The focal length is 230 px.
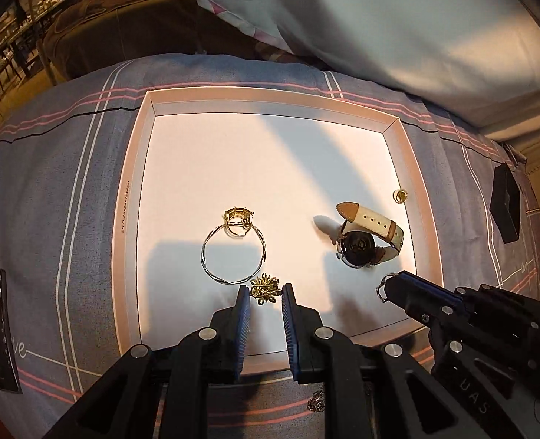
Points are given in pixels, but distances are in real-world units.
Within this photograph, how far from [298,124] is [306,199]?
0.300 ft

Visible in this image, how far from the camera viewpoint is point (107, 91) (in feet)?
0.655

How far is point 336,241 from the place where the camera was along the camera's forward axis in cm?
19.9

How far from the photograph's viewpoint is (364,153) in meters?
0.247

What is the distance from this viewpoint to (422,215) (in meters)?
0.214

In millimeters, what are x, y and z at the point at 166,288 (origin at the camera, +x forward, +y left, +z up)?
(162, 82, -54)

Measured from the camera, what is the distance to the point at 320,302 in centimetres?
18.3

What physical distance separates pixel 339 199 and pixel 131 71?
31.3 cm

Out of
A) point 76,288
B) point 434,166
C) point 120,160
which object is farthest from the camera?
point 434,166

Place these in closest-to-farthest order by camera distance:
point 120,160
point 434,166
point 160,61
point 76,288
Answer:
point 76,288 < point 120,160 < point 160,61 < point 434,166

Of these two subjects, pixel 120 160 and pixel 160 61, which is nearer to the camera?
pixel 120 160

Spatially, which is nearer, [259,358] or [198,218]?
[259,358]

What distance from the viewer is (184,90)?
18.3 cm

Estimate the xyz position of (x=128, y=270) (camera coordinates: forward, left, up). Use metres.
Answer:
(0.147, 0.108, -0.038)

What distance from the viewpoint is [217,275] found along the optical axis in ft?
0.568

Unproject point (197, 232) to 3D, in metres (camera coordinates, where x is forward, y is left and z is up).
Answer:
(0.180, 0.059, -0.010)

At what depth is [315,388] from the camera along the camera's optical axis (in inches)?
6.27

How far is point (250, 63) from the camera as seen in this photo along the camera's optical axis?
0.857 feet

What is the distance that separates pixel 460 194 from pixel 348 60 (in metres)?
0.286

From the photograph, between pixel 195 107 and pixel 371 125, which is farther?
pixel 371 125

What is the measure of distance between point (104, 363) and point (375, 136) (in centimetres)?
38.9

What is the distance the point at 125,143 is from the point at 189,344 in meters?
0.218
